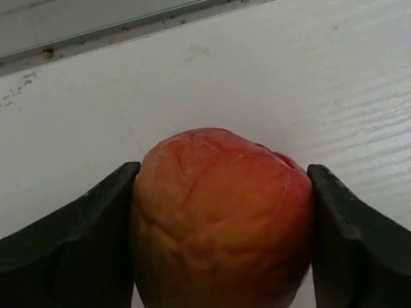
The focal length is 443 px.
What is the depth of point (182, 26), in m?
0.187
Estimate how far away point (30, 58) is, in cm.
19.4
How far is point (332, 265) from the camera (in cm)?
10.2
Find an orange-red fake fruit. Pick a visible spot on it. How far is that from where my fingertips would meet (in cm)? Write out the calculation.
Where the fingertips would meet: at (226, 175), depth ≈ 14.9 cm
Orange-red fake fruit: at (221, 256), depth ≈ 10.7 cm
Forward = object depth - fingertip depth = 10.7 - 14.9 = -4.2 cm
Right of the fingertips ≈ 0.0 cm
Down from the fingertips ≈ 1.5 cm
Straight-line distance = √(forward² + right² + down²) = √((-4.2)² + 0.0² + 1.5²) = 4.5 cm
